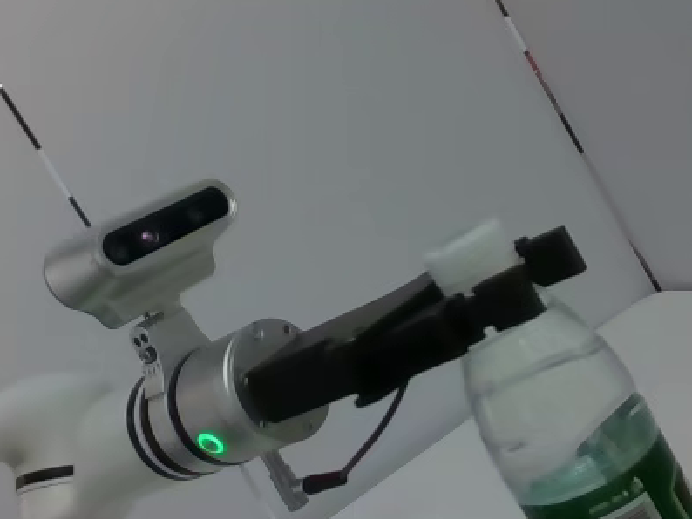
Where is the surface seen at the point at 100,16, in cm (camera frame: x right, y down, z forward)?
(-19.6, -19.4, 84.7)

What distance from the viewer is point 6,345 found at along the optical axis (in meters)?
0.834

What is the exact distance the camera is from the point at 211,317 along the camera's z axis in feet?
2.888

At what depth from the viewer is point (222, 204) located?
0.485 metres

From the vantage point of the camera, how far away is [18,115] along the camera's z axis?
836 millimetres

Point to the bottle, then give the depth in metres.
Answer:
(614, 488), 0.401 metres

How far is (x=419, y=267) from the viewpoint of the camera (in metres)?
0.922

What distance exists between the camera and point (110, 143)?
0.854 metres

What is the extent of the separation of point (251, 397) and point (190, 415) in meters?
0.033

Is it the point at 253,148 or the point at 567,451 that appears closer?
the point at 567,451

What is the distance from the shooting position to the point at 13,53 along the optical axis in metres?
0.831

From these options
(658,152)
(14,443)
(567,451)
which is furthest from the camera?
(658,152)

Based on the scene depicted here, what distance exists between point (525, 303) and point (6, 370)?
54.7 centimetres

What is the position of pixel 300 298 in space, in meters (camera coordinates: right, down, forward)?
(-0.039, 0.033, 0.898)

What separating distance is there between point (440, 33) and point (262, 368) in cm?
53.2

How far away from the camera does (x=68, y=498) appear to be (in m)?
0.515

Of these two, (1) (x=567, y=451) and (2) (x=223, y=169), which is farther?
(2) (x=223, y=169)

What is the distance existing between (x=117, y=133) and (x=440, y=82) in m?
0.280
